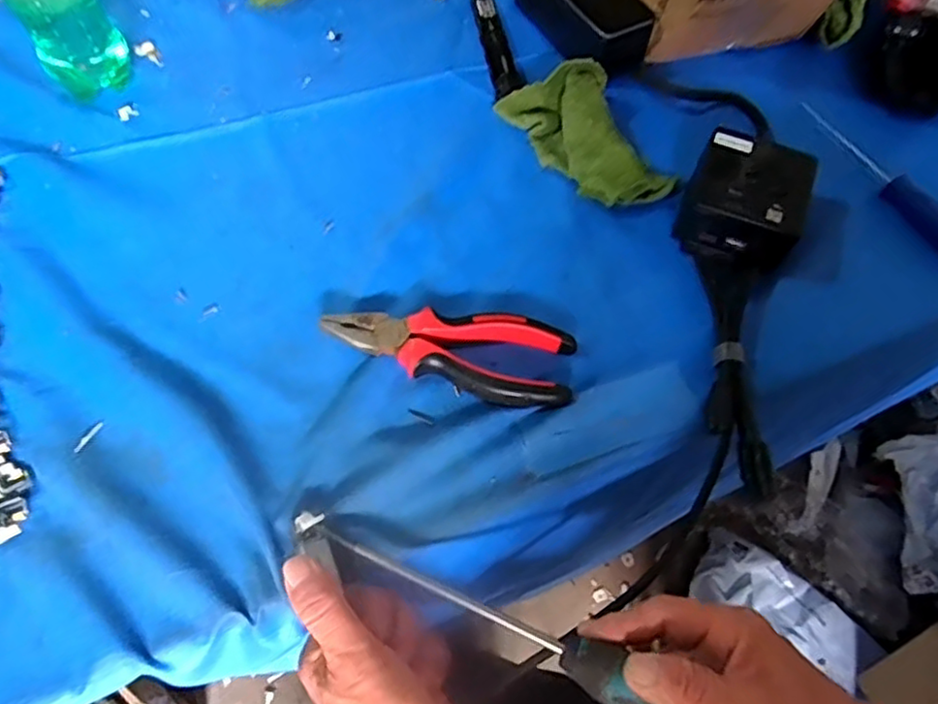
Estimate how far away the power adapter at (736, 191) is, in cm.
45.1
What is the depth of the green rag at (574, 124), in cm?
49.3
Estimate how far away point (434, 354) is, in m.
0.40
